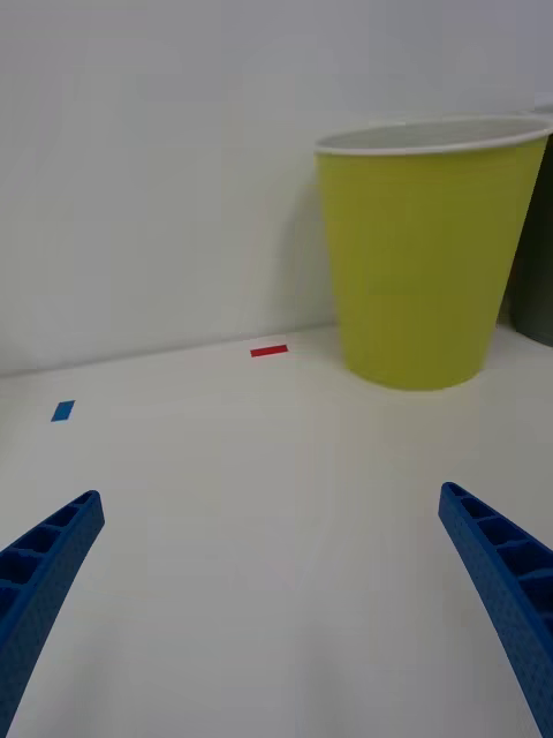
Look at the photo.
i need the depth for the light green bin at <422, 254>
In cm, please. Answer in JSON.
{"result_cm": 37.6}
Where along the depth axis is the spot at pixel <416, 201>, counting from the camera? In cm, please. Answer in JSON.
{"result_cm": 34.9}
Please report the distance between the lens and the spot at pixel <163, 148>. In cm, please. Answer in JSON.
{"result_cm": 47.2}
Which object lies further away from the lens, the spot at pixel <206, 609> or the spot at pixel <80, 155>? Answer in JSON.
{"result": "spot at pixel <80, 155>"}
Find the difference in distance from the camera, the spot at pixel <391, 2> versus the spot at pixel <239, 650>. In cm, please. Answer in JSON.
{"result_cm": 16.4}
What's the distance from my viewpoint to the spot at pixel <146, 521>? In cm, please. Answer in JSON.
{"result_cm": 36.4}
